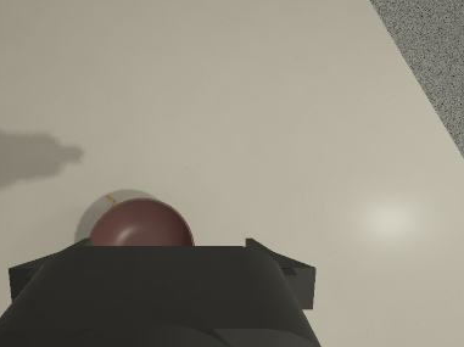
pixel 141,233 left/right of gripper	left
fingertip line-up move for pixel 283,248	right by 16 centimetres, down by 17 centimetres
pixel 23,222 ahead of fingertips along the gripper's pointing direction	28 centimetres
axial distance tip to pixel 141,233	28 centimetres
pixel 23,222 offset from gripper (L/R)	left by 23 centimetres
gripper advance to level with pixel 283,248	30 centimetres
